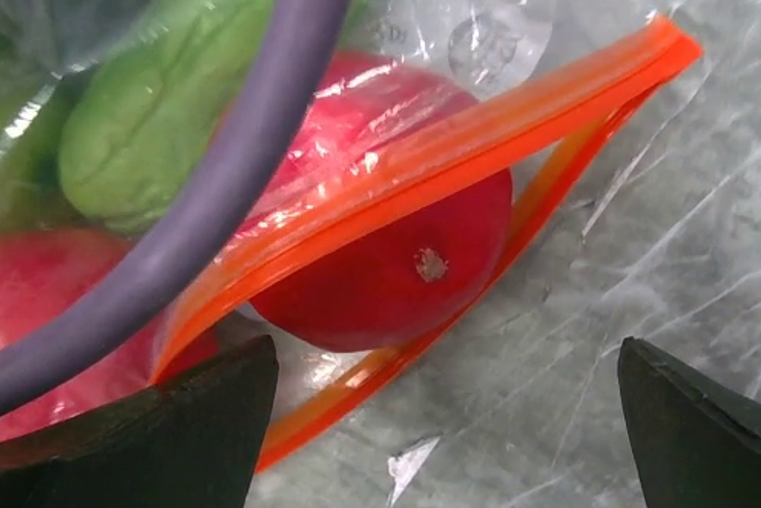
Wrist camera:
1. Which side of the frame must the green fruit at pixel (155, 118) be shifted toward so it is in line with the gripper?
Right.
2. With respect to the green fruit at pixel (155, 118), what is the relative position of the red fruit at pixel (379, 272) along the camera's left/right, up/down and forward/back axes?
65 mm to the right, then 42 mm down, then 28 mm back.
